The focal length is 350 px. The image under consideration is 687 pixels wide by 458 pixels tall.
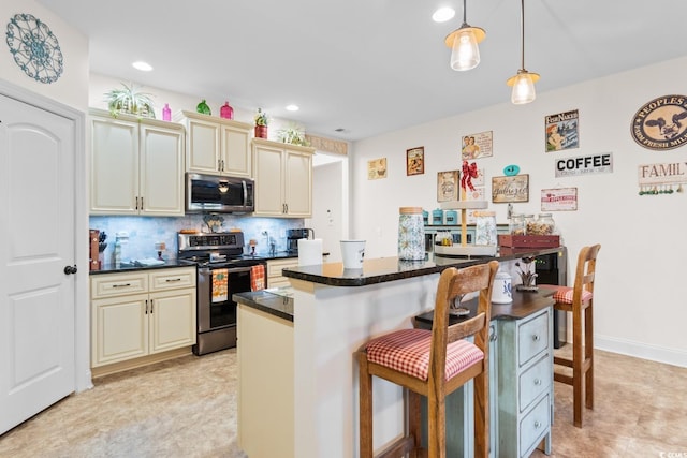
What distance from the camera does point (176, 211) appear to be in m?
3.58

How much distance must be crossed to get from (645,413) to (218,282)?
355 cm

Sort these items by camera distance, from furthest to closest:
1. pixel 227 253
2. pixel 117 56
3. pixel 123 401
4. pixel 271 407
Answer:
1. pixel 227 253
2. pixel 117 56
3. pixel 123 401
4. pixel 271 407

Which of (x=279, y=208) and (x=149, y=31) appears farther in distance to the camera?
(x=279, y=208)

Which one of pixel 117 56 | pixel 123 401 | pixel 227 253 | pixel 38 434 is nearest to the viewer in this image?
pixel 38 434

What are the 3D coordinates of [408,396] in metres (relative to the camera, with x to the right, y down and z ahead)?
(0.32, 0.81, 1.70)

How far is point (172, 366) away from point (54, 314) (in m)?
1.07

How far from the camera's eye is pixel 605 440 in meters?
2.04

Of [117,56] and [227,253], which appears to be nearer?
[117,56]

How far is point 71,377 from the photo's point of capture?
8.62ft

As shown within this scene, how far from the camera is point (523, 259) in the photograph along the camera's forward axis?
2.45 m

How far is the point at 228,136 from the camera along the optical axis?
393cm

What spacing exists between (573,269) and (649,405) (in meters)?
1.57

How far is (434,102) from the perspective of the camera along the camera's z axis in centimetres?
423

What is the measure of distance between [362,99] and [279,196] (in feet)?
5.11

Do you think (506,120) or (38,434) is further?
(506,120)

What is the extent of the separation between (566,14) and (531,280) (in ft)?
6.22

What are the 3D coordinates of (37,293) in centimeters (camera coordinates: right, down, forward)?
(-207, 43, 237)

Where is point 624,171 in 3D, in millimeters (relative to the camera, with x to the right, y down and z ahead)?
(2739, -566, 3420)

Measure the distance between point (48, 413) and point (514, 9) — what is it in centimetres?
422

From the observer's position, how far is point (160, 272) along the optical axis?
3.22m

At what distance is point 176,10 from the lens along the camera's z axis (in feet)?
7.88

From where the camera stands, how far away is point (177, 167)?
3582 mm
